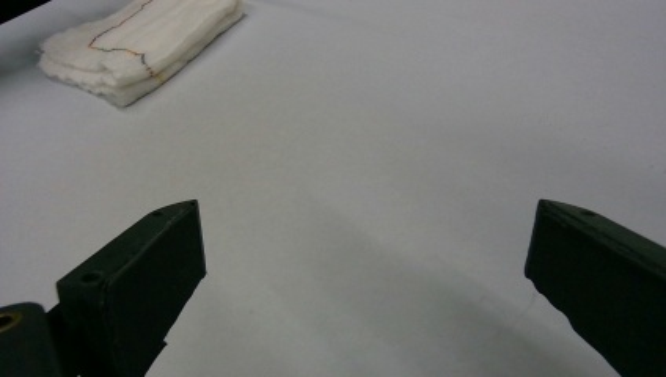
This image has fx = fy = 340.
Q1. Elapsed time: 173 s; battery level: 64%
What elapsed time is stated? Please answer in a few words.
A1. 173 s

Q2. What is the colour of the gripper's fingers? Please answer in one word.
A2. Black

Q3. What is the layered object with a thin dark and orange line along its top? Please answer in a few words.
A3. A folded cloth

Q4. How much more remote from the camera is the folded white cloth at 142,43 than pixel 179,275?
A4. Roughly 189 millimeters.

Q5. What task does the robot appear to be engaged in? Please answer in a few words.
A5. Possibly handling or folding cloth

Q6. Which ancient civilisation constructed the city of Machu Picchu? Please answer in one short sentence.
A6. Machu Picchu was constructed by the Inca civilisation.

